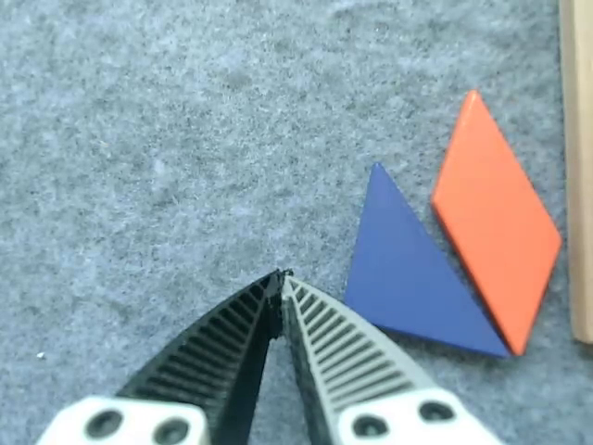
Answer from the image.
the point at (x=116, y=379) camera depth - 138 mm
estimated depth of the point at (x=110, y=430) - 73 mm
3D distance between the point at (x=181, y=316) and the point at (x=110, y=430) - 63 mm
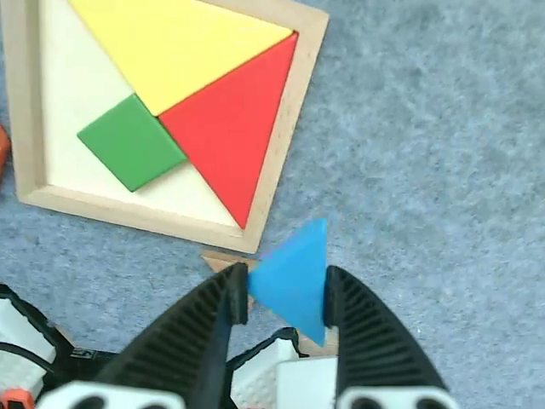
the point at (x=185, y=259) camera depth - 215 mm
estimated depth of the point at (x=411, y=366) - 83 mm
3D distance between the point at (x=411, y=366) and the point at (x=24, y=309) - 241 mm
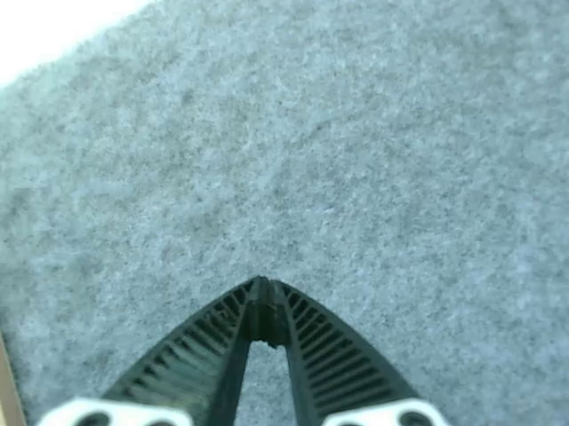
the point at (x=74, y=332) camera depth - 147 mm
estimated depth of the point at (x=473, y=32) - 150 mm
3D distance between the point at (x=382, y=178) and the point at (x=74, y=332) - 125 mm
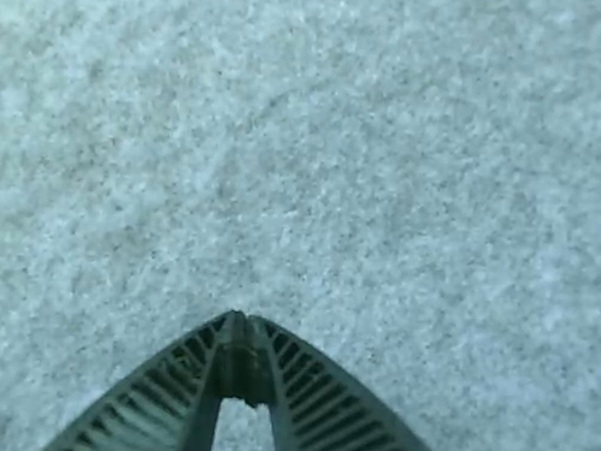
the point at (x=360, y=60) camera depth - 151 mm
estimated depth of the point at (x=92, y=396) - 142 mm
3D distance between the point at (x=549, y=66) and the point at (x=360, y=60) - 49 mm
